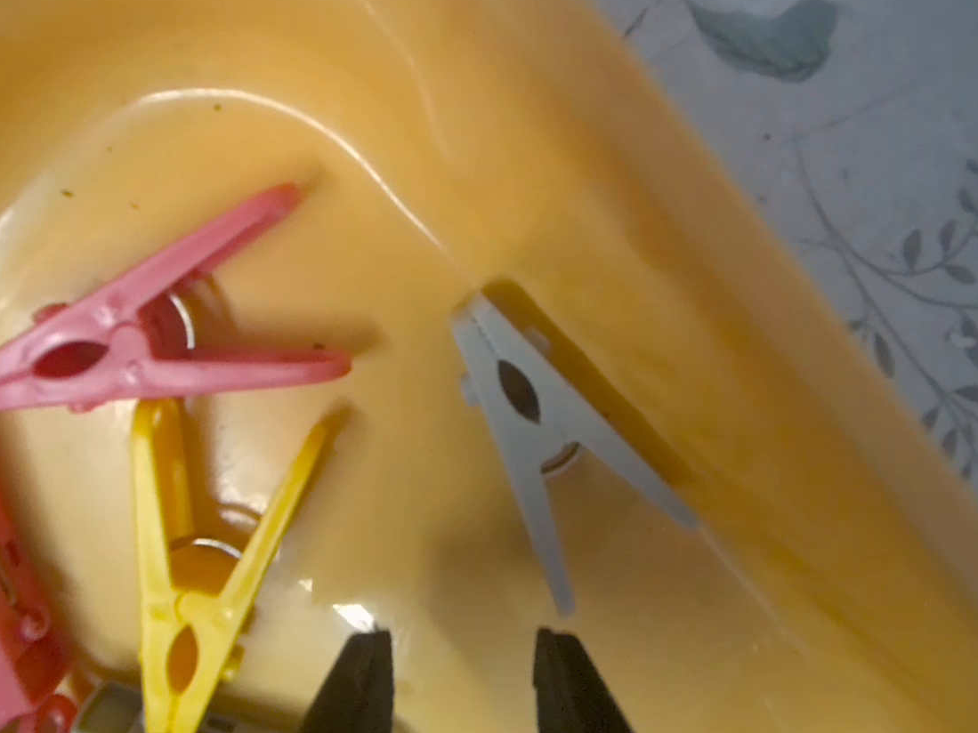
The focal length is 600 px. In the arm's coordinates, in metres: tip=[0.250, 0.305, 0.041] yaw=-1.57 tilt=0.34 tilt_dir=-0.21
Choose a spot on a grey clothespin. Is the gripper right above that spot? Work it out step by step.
Grey clothespin: at (546, 437)
Where the gripper would land: (456, 596)
Offset right in the picture ≈ 0.014 m
Offset up in the picture ≈ 0.033 m
Picture right, in the arm's axes = (cos(yaw), sin(yaw)) = (cos(-1.57), sin(-1.57)) = (0.001, -1.000)
Picture up, in the arm's axes = (-sin(yaw), cos(yaw)) = (1.000, 0.001)
Move = offset right * picture right + offset up * picture up = 0.014 * (0.001, -1.000) + 0.033 * (1.000, 0.001) = (0.033, -0.014) m
Target = tip + move = (0.250, 0.305) + (0.033, -0.014) = (0.283, 0.291) m
Length of the move = sqrt(0.033^2 + (-0.014)^2) = 0.036 m
Lined up (within 0.02 m)? 0.036 >= 0.02, so no
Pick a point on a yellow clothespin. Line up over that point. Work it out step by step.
Yellow clothespin: at (206, 557)
Where the gripper would land: (456, 596)
Offset right in the picture ≈ -0.044 m
Offset up in the picture ≈ 0.013 m
Picture right, in the arm's axes = (cos(yaw), sin(yaw)) = (cos(-1.57), sin(-1.57)) = (0.001, -1.000)
Picture up, in the arm's axes = (-sin(yaw), cos(yaw)) = (1.000, 0.001)
Move = offset right * picture right + offset up * picture up = -0.044 * (0.001, -1.000) + 0.013 * (1.000, 0.001) = (0.013, 0.044) m
Target = tip + move = (0.250, 0.305) + (0.013, 0.044) = (0.263, 0.349) m
Length of the move = sqrt(0.013^2 + 0.044^2) = 0.046 m
Lined up already (within 0.02 m)? 0.046 >= 0.02, so no
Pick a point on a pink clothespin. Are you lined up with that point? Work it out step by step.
Pink clothespin: at (151, 350)
Where the gripper would land: (456, 596)
Offset right in the picture ≈ -0.049 m
Offset up in the picture ≈ 0.048 m
Picture right, in the arm's axes = (cos(yaw), sin(yaw)) = (cos(-1.57), sin(-1.57)) = (0.001, -1.000)
Picture up, in the arm's axes = (-sin(yaw), cos(yaw)) = (1.000, 0.001)
Move = offset right * picture right + offset up * picture up = -0.049 * (0.001, -1.000) + 0.048 * (1.000, 0.001) = (0.048, 0.049) m
Target = tip + move = (0.250, 0.305) + (0.048, 0.049) = (0.298, 0.354) m
Length of the move = sqrt(0.048^2 + 0.049^2) = 0.069 m
Lined up (within 0.02 m)? 0.069 >= 0.02, so no
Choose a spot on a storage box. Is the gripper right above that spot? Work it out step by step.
Storage box: at (262, 41)
Where the gripper would land: (456, 596)
Offset right in the picture ≈ -0.032 m
Offset up in the picture ≈ 0.094 m
Picture right, in the arm's axes = (cos(yaw), sin(yaw)) = (cos(-1.57), sin(-1.57)) = (0.001, -1.000)
Picture up, in the arm's axes = (-sin(yaw), cos(yaw)) = (1.000, 0.001)
Move = offset right * picture right + offset up * picture up = -0.032 * (0.001, -1.000) + 0.094 * (1.000, 0.001) = (0.094, 0.032) m
Target = tip + move = (0.250, 0.305) + (0.094, 0.032) = (0.344, 0.337) m
Length of the move = sqrt(0.094^2 + 0.032^2) = 0.099 m
Lined up (within 0.02 m)? 0.099 >= 0.02, so no
